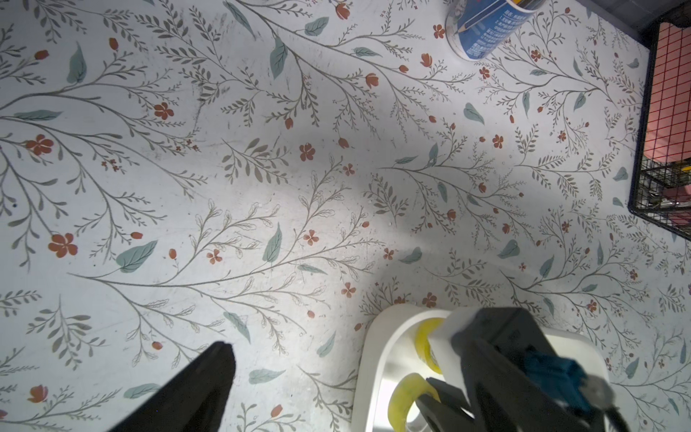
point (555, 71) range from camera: 13 inches
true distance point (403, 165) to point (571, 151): 10 inches
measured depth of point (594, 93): 14 inches
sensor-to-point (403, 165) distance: 11 inches
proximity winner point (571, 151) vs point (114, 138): point (114, 138)
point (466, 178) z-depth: 11 inches
